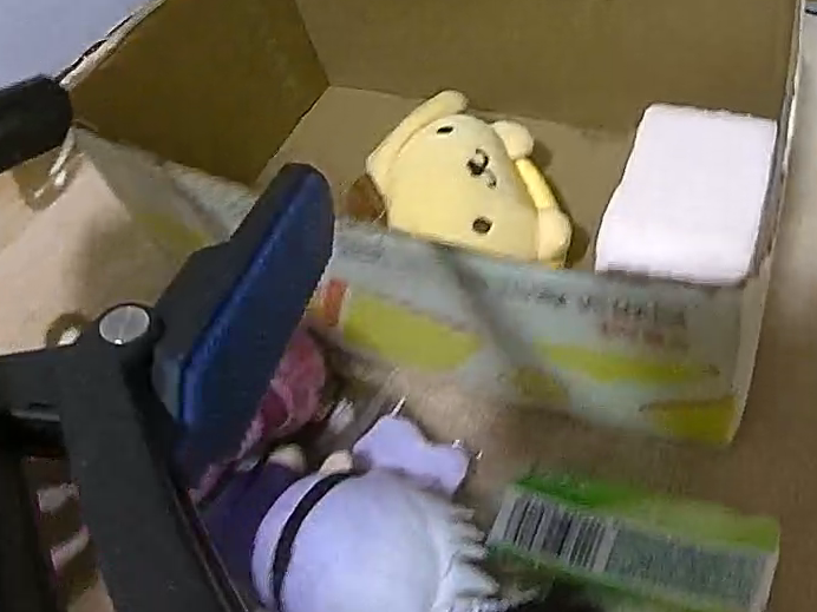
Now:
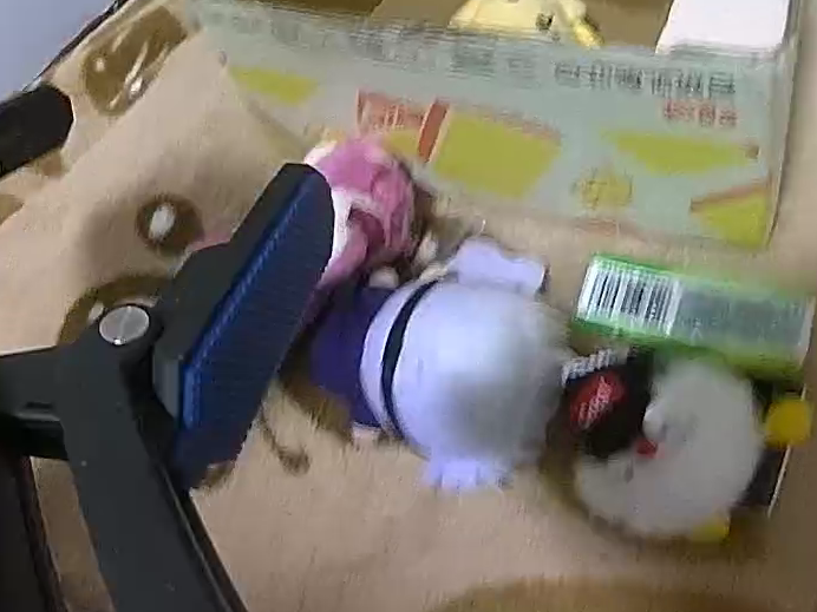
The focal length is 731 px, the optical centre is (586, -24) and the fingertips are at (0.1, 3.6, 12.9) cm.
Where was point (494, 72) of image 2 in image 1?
[394, 266]
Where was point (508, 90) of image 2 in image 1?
[413, 284]
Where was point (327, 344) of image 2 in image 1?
[222, 523]
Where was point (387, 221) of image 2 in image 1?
[290, 395]
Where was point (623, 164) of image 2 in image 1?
[557, 369]
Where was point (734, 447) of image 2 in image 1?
out of view
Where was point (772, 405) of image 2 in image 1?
out of view
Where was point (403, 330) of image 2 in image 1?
[296, 532]
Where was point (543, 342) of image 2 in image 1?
[454, 564]
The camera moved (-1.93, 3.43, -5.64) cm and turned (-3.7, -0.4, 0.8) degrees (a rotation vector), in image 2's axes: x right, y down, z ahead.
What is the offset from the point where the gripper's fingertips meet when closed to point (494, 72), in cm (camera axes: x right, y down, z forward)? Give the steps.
In image 1: (394, 266)
Lens distortion: too large to triangulate
Depth ≈ 24.1 cm
Right of the camera = (x - centre x) × depth / focal length = (494 - 586) × 24.1 / 731 = -3.0 cm
Down from the camera = (y - centre y) × depth / focal length = (72 - (-24)) × 24.1 / 731 = 3.2 cm
Offset = (right, down, depth) - fingertips = (-3.0, 3.2, 24.1) - (0.1, 3.6, 12.9) = (-3.1, -0.4, 11.2) cm
Between the fingers? no
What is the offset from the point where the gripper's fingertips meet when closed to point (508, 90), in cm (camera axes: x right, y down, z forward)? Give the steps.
In image 1: (413, 284)
Lens distortion: too large to triangulate
Depth ≈ 24.5 cm
Right of the camera = (x - centre x) × depth / focal length = (508 - 586) × 24.5 / 731 = -2.6 cm
Down from the camera = (y - centre y) × depth / focal length = (90 - (-24)) × 24.5 / 731 = 3.8 cm
Offset = (right, down, depth) - fingertips = (-2.6, 3.8, 24.5) - (0.1, 3.6, 12.9) = (-2.7, 0.2, 11.6) cm
Between the fingers? no
